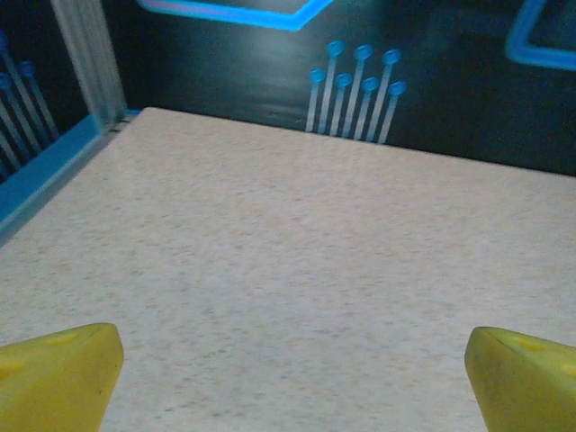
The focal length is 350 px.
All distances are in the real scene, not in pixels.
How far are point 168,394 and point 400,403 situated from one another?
17.2cm

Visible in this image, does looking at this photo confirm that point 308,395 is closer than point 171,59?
Yes

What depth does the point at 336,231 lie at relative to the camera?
385 millimetres

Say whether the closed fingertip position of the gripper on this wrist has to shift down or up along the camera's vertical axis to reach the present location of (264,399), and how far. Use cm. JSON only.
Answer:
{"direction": "down", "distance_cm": 10.0}

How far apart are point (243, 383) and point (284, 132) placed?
0.37 metres

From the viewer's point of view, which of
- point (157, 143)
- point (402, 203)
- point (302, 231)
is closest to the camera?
point (302, 231)

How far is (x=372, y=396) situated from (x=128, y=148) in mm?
414

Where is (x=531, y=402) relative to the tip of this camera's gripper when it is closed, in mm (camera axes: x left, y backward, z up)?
(-48, 23, -3)

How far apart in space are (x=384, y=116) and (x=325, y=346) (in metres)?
0.34

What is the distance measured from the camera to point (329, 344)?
29.0 centimetres

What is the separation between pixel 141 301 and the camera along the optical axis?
0.998ft

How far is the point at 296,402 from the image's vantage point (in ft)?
0.84

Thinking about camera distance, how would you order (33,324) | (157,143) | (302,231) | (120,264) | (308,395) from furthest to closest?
(157,143)
(302,231)
(120,264)
(33,324)
(308,395)

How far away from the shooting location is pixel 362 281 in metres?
0.34

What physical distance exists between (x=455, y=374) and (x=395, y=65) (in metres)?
0.37

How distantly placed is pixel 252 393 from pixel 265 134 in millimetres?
363

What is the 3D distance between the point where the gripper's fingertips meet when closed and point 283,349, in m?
0.20

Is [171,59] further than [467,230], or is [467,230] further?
[171,59]

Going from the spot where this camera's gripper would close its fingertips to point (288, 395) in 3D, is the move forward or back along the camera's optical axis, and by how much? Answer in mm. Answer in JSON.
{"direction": "forward", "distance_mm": 165}

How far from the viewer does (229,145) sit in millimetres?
491

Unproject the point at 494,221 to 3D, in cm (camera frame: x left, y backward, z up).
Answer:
(-24.9, -41.8, -0.8)

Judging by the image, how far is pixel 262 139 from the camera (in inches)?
20.07

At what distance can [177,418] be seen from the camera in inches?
9.49

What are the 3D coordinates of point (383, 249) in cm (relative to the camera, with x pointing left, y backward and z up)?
(-10.2, -37.2, -3.6)

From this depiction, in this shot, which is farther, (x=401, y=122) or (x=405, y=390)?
(x=401, y=122)

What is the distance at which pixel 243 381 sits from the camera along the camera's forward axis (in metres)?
0.26

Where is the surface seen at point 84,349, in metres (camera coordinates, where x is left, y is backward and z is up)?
(0.046, -0.078, -0.030)
